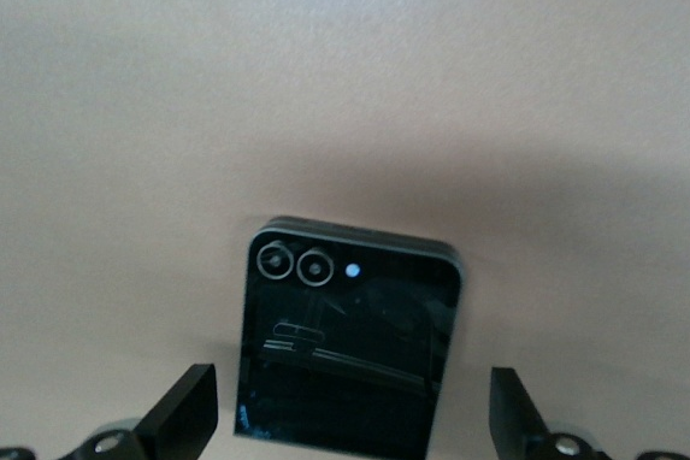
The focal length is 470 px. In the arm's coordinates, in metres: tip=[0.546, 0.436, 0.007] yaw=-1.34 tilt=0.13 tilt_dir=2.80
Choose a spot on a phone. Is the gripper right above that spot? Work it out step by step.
Phone: pixel (352, 308)
Where the gripper would land: (357, 378)
Error right in the image ≈ -0.001 m
Error up in the image ≈ 0.027 m
Image right, in the arm's axes = (cos(yaw), sin(yaw)) = (cos(-1.34), sin(-1.34)) = (0.229, -0.973)
Image up, in the arm's axes = (-sin(yaw), cos(yaw)) = (0.973, 0.229)
Move = error right · image right + error up · image up = -0.001 · (0.229, -0.973) + 0.027 · (0.973, 0.229) = (0.026, 0.007) m
Goal = tip + move = (0.546, 0.436) + (0.026, 0.007) = (0.572, 0.443) m
Length of the move = √(0.026² + 0.007²) = 0.027 m
Lined up (within 0.02 m)? 0.027 ≥ 0.02, so no
